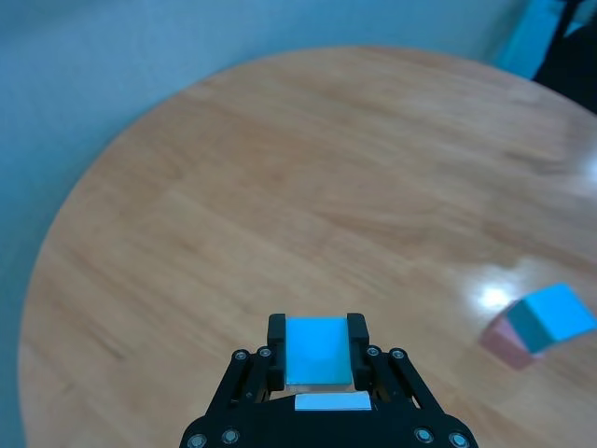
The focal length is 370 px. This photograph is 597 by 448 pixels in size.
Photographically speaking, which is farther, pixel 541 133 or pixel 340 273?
pixel 541 133

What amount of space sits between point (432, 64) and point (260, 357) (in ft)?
1.489

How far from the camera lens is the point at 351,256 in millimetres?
316

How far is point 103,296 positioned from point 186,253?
7.7 cm

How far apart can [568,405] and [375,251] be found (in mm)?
167

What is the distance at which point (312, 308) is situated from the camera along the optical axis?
0.291 m

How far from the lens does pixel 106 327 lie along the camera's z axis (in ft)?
0.960

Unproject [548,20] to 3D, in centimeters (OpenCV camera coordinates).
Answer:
(76.8, -62.8, 109.8)

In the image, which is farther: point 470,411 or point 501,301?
point 501,301

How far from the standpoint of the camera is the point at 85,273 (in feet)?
1.059

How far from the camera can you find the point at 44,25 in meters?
0.333

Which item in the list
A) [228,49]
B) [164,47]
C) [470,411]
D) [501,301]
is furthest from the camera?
[228,49]

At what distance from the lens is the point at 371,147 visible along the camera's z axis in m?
0.388

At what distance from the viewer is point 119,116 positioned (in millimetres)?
435

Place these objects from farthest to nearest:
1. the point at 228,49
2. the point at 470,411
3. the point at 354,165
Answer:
1. the point at 228,49
2. the point at 354,165
3. the point at 470,411

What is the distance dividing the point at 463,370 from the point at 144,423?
226 mm

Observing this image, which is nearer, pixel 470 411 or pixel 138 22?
pixel 470 411

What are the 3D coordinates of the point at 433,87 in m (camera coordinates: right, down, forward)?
(0.168, -0.169, 0.439)

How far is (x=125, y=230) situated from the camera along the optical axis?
1.138 ft

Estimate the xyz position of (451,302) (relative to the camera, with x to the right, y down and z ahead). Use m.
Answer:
(0.123, 0.059, 0.286)

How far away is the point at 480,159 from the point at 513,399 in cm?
22.8

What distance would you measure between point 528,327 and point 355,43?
571 millimetres

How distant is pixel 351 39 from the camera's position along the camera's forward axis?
0.631m
